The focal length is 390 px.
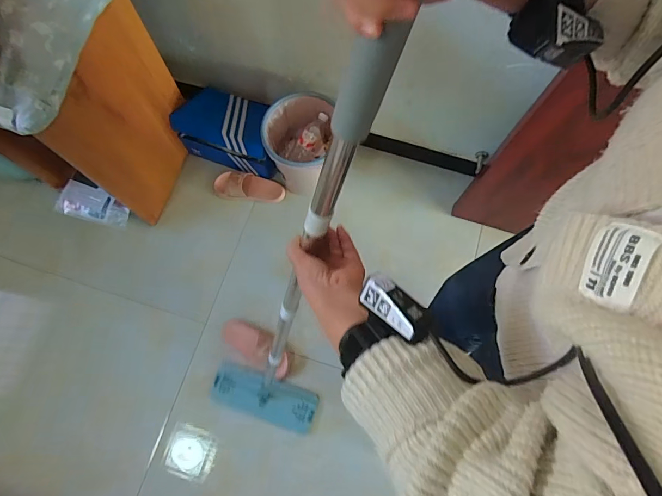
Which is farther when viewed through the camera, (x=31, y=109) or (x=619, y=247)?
(x=31, y=109)

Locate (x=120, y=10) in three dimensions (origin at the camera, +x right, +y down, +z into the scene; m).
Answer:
(-0.514, -0.579, 0.943)

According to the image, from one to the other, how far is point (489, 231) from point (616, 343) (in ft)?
4.202

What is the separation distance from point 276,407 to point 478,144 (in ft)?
3.455

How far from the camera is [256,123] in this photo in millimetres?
1321

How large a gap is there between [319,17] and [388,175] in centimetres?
55.2

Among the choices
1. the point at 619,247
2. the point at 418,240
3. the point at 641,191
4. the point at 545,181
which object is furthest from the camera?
the point at 418,240

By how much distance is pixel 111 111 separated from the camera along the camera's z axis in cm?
101.0

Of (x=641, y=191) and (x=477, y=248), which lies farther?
(x=477, y=248)

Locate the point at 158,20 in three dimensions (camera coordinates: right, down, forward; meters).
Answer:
(-0.509, -0.670, 1.139)

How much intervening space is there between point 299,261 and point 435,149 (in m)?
1.044

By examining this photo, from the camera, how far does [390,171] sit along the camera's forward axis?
1411mm

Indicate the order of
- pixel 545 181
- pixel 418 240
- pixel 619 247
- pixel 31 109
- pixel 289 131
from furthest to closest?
pixel 418 240
pixel 289 131
pixel 545 181
pixel 31 109
pixel 619 247

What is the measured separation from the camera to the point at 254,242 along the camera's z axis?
1.383 m

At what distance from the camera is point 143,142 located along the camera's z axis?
1168 millimetres

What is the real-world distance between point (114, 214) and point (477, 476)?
1307mm

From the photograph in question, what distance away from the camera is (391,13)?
0.221m

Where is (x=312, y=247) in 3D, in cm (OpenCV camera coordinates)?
(-2.3, 0.0, 47.1)

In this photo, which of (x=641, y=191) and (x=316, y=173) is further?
(x=316, y=173)

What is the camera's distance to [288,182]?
4.504 feet

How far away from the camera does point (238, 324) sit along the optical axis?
1.219 metres

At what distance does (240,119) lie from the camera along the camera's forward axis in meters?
1.303

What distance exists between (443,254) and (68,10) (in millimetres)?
1171
